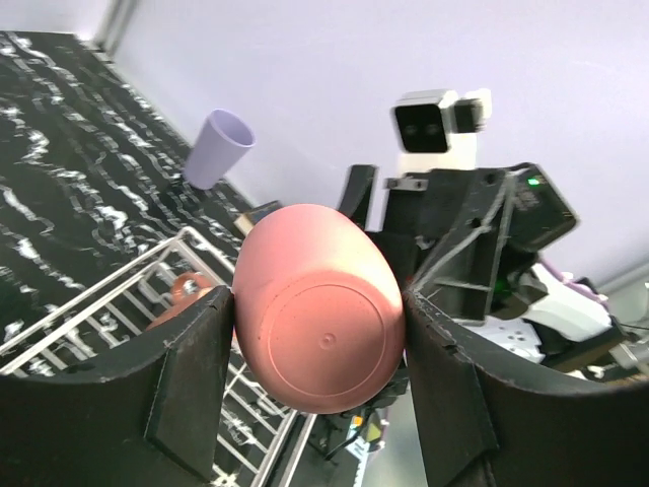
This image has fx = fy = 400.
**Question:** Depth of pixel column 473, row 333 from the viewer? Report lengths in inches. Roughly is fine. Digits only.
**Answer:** 4

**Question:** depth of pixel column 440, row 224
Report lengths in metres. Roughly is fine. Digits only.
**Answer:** 0.27

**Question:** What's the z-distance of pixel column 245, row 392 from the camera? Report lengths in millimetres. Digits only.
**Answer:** 532

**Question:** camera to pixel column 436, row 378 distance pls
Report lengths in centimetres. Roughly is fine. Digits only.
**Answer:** 10

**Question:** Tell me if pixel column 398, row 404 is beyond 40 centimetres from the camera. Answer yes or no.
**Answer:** yes

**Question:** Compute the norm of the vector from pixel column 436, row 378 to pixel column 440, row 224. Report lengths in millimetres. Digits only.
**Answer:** 184

